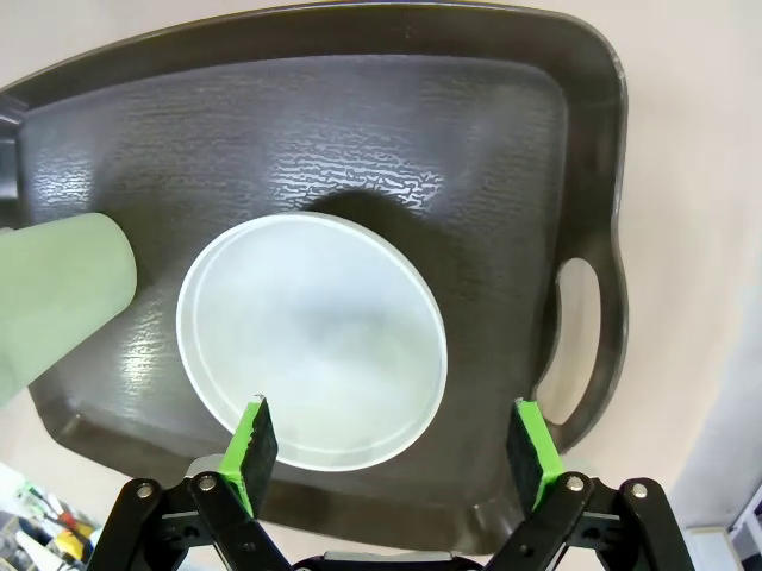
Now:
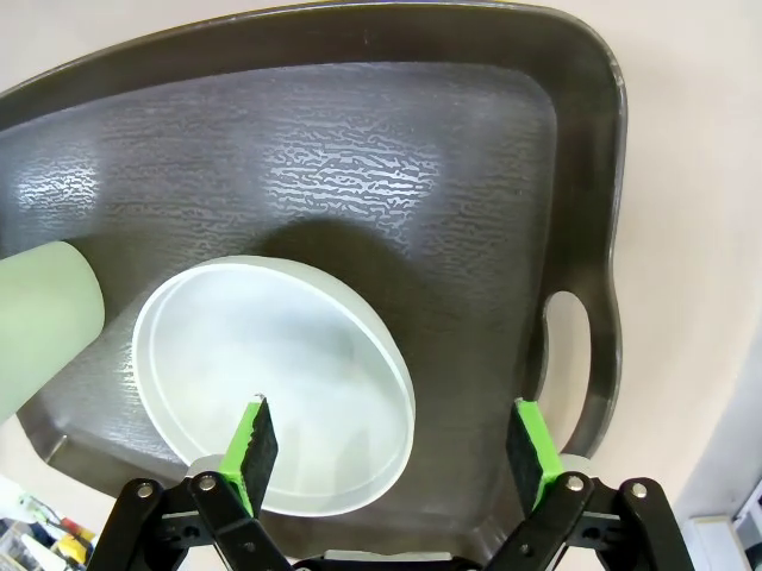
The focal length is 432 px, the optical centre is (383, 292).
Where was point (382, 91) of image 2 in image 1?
[418, 79]
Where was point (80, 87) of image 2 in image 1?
[130, 65]
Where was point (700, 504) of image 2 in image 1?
[696, 515]
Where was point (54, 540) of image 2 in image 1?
[49, 538]
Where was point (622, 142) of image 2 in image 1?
[624, 125]
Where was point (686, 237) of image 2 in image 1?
[681, 215]
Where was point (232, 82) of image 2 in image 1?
[282, 67]
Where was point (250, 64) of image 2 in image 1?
[300, 51]
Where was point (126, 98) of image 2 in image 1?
[176, 77]
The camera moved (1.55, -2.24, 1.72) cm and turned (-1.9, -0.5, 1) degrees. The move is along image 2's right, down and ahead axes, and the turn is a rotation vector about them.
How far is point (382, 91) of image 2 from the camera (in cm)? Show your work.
Match in image 1: (418, 79)
Lens distortion: too large to triangulate
Depth by eye ~ 15.4 cm
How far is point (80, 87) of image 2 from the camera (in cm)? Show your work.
Match in image 1: (130, 65)
Lens distortion: too large to triangulate
Depth by eye ~ 15.9 cm
